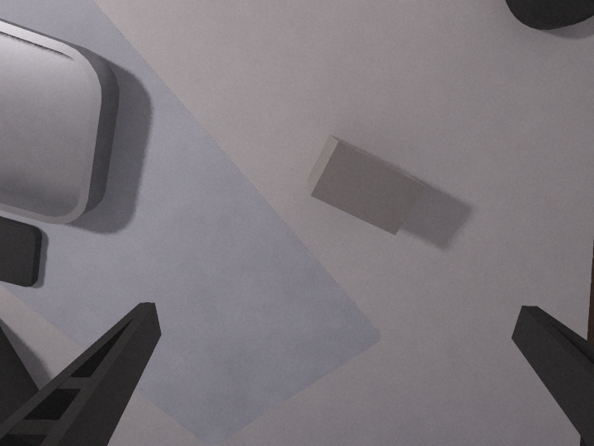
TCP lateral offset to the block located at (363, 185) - 0.039 metres to the right
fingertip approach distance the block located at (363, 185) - 0.183 metres
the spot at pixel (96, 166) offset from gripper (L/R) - 0.185 metres to the left
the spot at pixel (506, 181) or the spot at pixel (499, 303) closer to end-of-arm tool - The spot at pixel (506, 181)
